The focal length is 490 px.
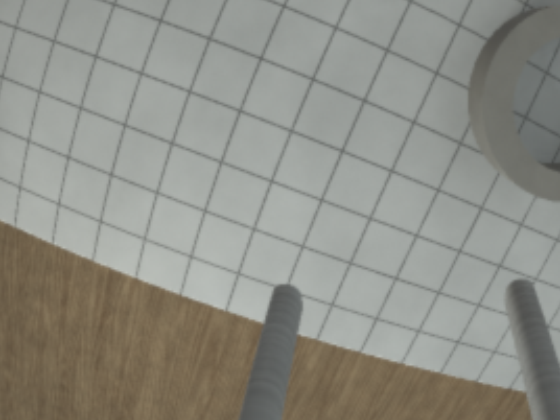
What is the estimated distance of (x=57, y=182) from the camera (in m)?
0.270

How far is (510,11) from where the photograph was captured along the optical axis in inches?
8.85

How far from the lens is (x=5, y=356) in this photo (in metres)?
1.415

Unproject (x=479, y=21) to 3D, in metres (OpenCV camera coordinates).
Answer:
(0.101, -0.101, 0.228)

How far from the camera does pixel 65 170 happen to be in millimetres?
267

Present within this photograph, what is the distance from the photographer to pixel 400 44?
23.6 cm

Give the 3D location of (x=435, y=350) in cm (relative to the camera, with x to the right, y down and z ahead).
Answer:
(9.7, 9.1, 29.2)

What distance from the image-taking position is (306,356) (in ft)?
4.402

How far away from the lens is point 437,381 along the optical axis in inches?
53.38

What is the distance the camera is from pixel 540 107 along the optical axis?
0.787 feet

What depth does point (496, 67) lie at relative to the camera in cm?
21.3
